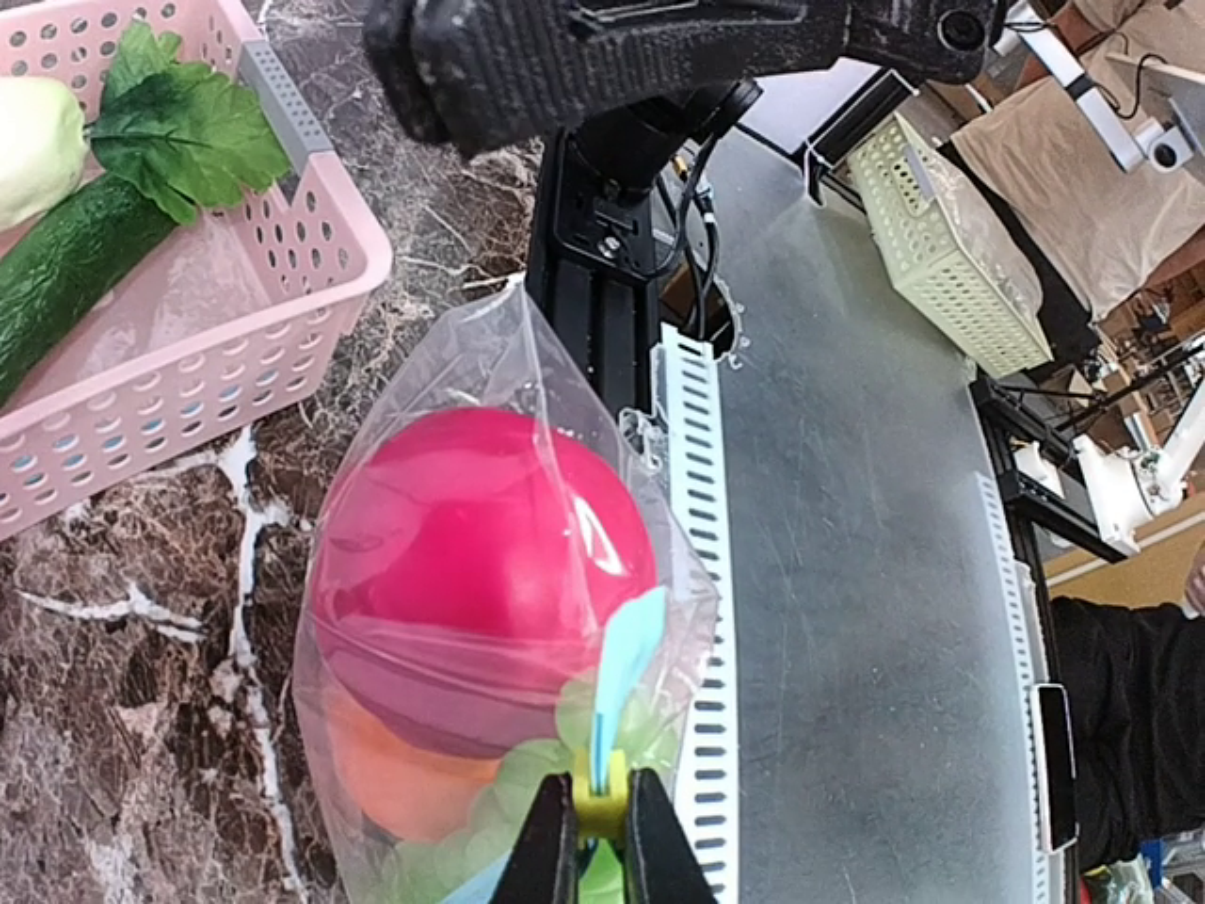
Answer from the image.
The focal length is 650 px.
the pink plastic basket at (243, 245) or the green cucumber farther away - the pink plastic basket
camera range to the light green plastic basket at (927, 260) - 20.4 inches
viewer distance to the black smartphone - 17.3 inches
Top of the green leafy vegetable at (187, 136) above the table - 3.1 inches
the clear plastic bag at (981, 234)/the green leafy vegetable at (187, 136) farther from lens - the clear plastic bag
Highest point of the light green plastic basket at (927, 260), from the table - 4.1 inches
